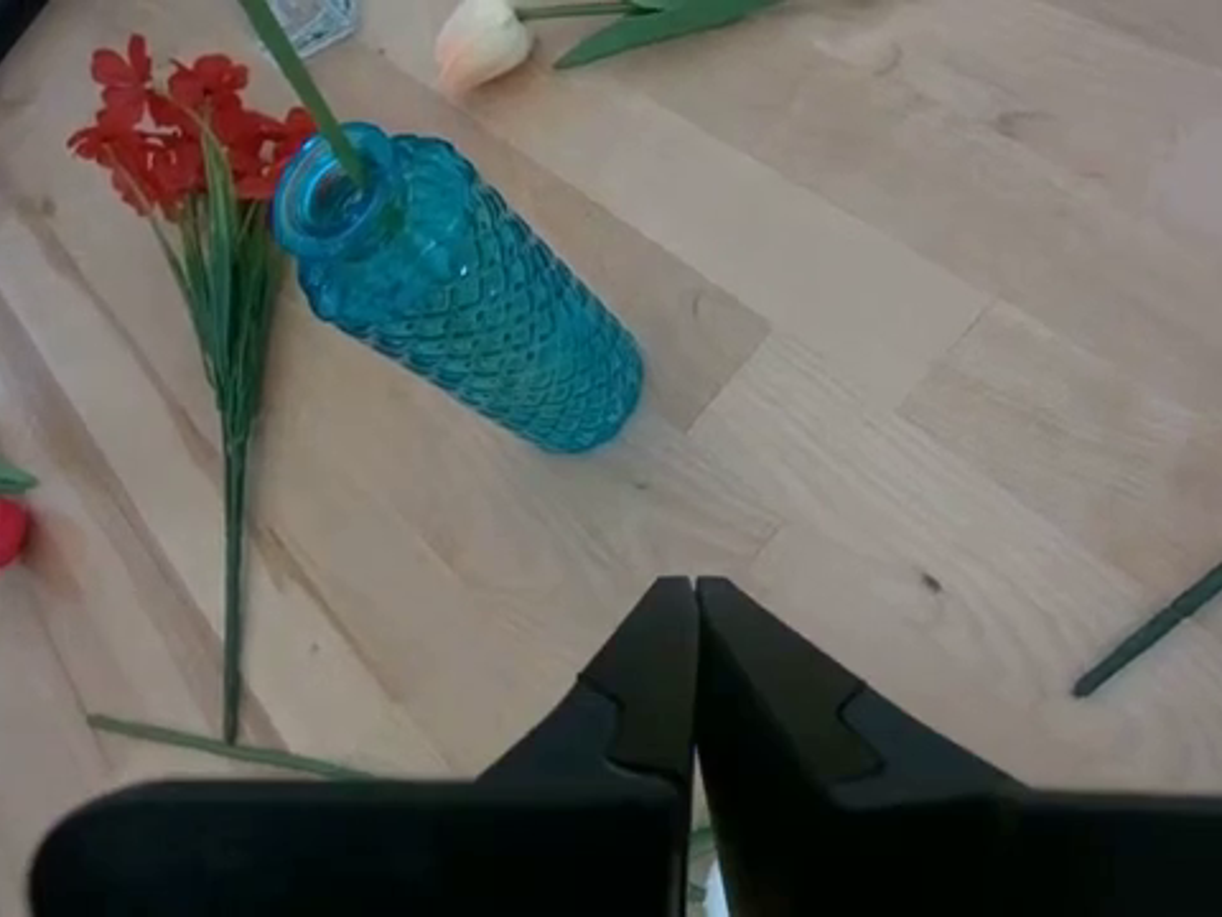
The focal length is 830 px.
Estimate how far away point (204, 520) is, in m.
0.360
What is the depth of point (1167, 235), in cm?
24.2
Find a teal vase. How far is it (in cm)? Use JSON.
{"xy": [431, 276], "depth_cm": 19.4}
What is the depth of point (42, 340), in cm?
44.3
